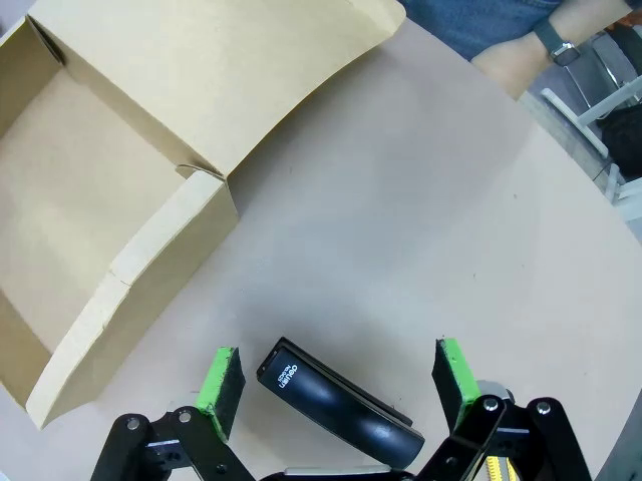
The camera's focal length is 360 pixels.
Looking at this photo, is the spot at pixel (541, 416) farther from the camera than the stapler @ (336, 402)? No
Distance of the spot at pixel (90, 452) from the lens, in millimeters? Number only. 215
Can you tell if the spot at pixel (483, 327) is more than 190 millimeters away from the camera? Yes
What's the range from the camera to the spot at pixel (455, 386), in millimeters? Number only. 106
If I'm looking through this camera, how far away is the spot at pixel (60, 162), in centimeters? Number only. 24.5
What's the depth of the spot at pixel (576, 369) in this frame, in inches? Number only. 10.9
